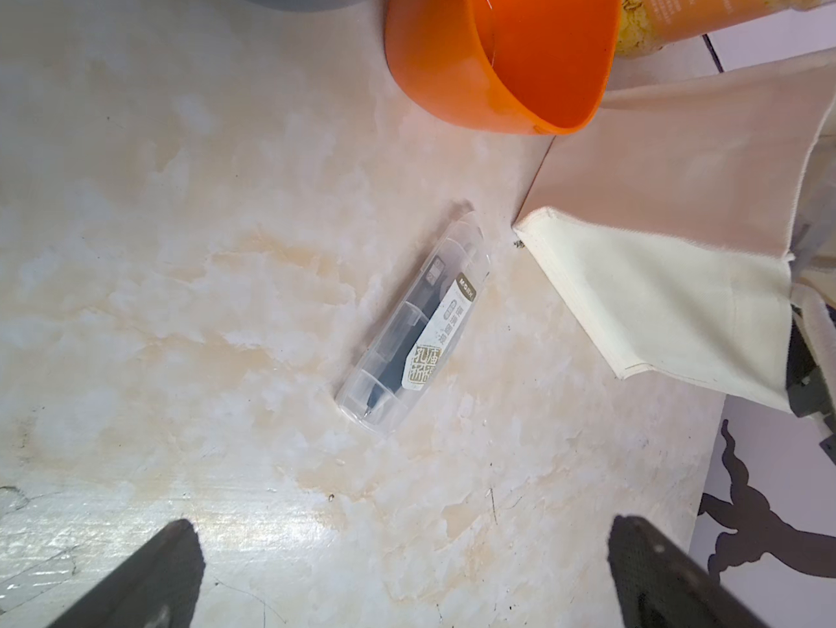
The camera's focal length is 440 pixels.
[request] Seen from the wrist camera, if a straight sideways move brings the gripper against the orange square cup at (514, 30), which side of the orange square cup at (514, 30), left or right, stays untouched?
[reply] Right
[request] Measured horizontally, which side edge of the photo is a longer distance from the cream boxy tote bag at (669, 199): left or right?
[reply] Left
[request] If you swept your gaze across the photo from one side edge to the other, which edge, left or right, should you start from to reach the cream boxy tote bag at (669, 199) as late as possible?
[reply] Left
